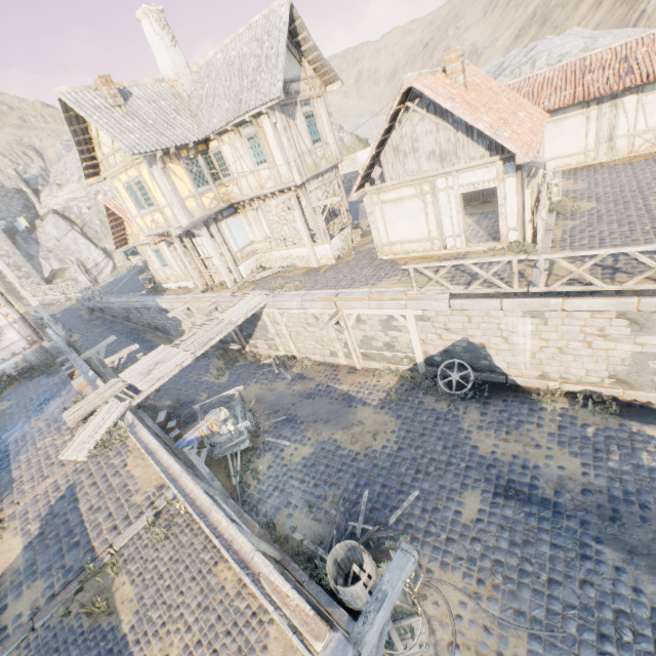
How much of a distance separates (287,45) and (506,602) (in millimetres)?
18975

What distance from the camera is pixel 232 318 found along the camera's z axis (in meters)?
14.0

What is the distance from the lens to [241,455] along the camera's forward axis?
12078 millimetres

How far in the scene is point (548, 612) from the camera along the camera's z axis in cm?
619

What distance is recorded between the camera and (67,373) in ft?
47.0

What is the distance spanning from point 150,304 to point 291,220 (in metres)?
11.7

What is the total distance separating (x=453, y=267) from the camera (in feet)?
39.1

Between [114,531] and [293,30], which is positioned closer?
[114,531]

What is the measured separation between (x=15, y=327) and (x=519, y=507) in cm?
2315

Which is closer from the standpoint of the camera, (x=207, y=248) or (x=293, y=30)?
(x=293, y=30)

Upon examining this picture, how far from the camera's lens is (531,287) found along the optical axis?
29.5ft

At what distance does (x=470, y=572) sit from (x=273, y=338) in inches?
477

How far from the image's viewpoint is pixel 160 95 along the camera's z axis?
596 inches

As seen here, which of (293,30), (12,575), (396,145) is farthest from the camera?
(293,30)

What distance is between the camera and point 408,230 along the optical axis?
1338 centimetres

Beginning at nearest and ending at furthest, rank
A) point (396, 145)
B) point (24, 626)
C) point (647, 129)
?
point (24, 626)
point (396, 145)
point (647, 129)

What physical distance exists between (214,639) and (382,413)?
25.8 feet

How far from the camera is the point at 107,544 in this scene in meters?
6.65

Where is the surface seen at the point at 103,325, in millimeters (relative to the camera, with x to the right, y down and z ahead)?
(-18188, -207, 26516)

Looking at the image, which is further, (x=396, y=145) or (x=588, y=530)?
(x=396, y=145)

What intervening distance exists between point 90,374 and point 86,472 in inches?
277

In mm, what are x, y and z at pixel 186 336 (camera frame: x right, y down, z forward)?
(-6157, 378, 14227)

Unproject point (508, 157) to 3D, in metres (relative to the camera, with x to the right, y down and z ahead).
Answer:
(5.61, -5.30, 10.18)
